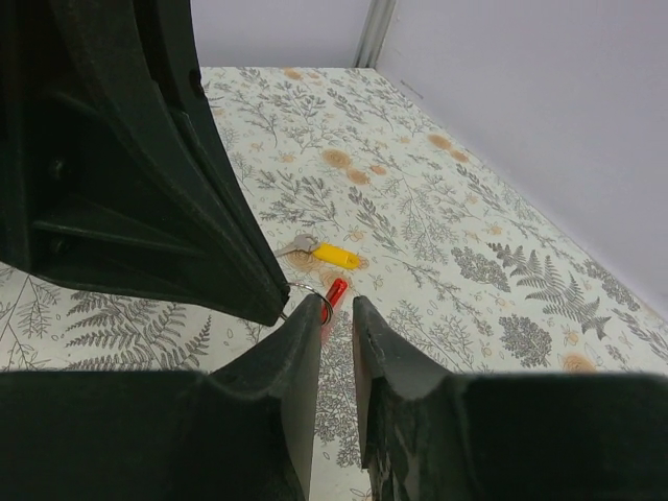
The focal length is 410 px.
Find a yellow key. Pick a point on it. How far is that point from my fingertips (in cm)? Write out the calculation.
Where the fingertips would meet: at (335, 306), depth ≈ 14.9 cm
Yellow key: at (328, 253), depth ≈ 39.3 cm
Ahead = object depth − fingertip depth = 39.3 − 14.9 = 24.4 cm
Right of the fingertips ≈ -0.8 cm
Down from the fingertips ≈ -2.1 cm
Distance = √(ahead² + right² + down²) = √(24.4² + (-0.8)² + (-2.1)²) = 24.5 cm
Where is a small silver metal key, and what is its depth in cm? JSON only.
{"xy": [305, 242], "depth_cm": 39.6}
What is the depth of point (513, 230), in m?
0.518
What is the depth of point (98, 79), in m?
0.084
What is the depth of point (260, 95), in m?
0.575
